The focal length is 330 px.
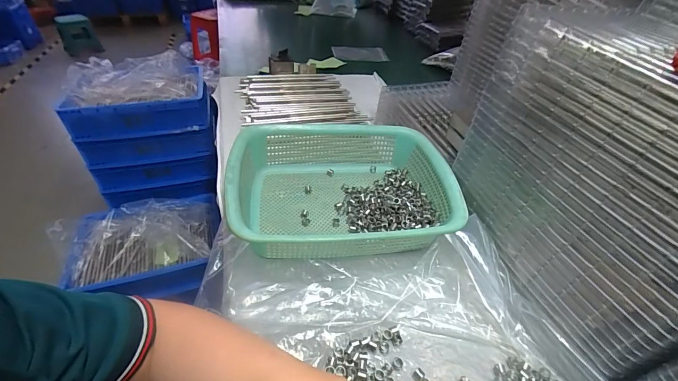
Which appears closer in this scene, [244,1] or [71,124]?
[71,124]

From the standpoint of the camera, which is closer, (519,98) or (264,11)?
(519,98)

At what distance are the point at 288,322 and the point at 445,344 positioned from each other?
17.0 cm

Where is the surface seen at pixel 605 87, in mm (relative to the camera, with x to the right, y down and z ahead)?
(219, -85, 270)

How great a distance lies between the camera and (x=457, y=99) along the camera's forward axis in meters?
0.70

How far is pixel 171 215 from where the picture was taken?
1024 mm

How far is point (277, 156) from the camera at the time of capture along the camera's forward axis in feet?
1.74

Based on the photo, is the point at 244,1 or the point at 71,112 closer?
the point at 71,112

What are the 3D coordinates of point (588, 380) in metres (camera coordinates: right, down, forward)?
(0.235, 0.179, 0.310)

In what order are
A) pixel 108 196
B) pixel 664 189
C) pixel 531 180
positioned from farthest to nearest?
pixel 108 196
pixel 531 180
pixel 664 189

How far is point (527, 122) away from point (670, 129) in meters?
0.12

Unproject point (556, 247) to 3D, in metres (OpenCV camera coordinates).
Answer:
(0.217, 0.057, 0.329)

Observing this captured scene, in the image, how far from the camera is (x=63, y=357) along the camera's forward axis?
0.22 metres

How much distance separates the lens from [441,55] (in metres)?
1.02

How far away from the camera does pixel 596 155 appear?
0.928 ft

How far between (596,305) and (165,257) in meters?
0.98

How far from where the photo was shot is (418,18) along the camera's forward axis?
131.4 centimetres

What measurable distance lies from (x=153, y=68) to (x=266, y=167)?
866 millimetres

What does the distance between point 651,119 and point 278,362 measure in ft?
1.12

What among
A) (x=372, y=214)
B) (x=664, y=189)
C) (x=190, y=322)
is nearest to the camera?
(x=664, y=189)

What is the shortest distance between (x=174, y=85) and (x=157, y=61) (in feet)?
0.50

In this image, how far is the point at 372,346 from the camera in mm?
341

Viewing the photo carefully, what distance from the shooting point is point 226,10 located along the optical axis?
5.180 ft
